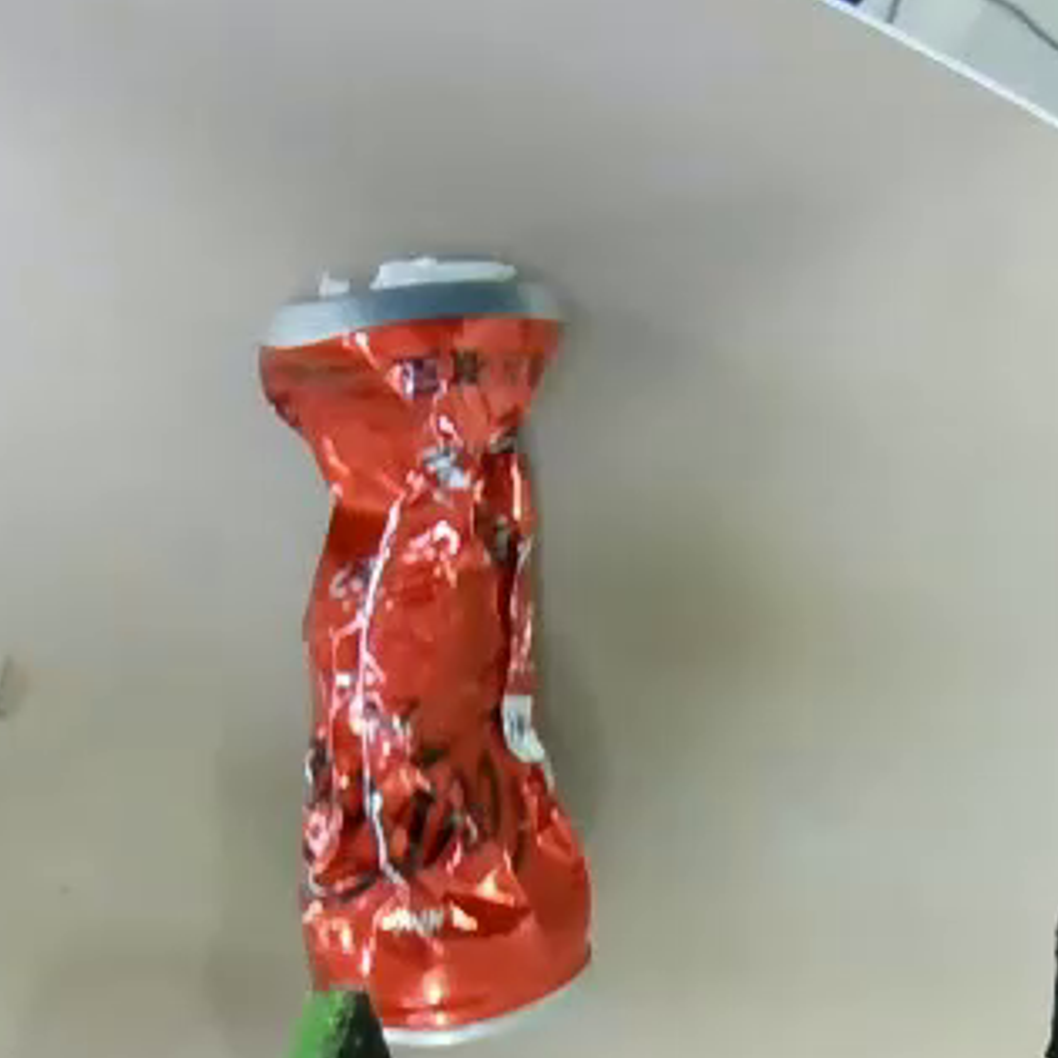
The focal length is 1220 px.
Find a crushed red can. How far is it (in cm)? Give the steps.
Pixel: (445, 891)
Opposite edges: (407, 264), (447, 1039)
Apparent size = sqrt((447 - 407)^2 + (1039 - 264)^2) = 776 px
Real size ≈ 12.2 cm
Depth = focal length * real size / apparent size = 1220 * 12.2 / 776 = 19.2 cm
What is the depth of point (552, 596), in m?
0.228
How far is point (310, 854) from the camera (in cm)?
19.3
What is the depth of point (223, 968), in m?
0.234
